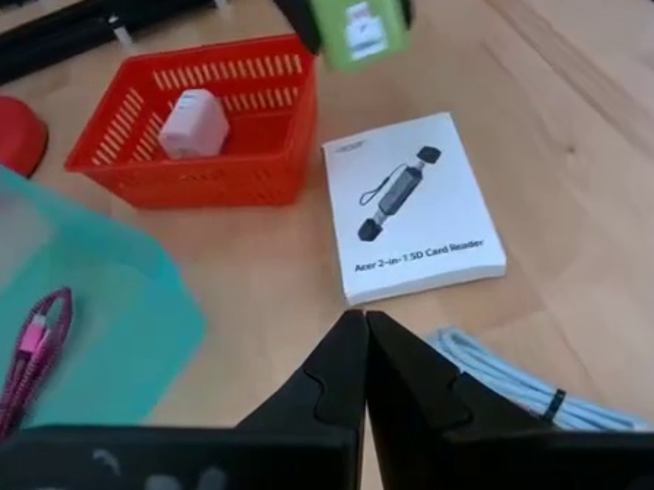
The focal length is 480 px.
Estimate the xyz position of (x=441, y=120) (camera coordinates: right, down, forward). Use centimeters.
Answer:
(7.2, -7.8, 30.1)

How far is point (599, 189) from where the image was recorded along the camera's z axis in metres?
0.267

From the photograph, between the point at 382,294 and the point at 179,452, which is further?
the point at 382,294

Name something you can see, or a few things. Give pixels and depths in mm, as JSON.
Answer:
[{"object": "white card-reader box", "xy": [413, 204], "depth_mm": 269}, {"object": "white charger block", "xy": [192, 122], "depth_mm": 317}]

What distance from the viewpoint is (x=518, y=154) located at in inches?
11.53

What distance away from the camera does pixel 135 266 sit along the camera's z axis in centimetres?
29.7

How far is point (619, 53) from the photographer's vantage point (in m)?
0.323

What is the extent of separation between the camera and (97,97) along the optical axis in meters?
0.444

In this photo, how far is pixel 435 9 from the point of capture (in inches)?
15.71

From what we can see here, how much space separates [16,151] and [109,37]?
181 mm

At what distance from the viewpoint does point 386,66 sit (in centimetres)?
37.0

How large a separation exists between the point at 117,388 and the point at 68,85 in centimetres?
37.2

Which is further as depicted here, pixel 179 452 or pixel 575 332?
pixel 575 332

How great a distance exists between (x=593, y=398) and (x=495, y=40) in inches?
10.63

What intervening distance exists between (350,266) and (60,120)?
1.122ft

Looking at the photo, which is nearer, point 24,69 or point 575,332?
point 575,332

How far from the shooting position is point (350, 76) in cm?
37.3

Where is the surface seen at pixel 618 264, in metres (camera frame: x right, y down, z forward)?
(0.148, 0.010, 0.239)
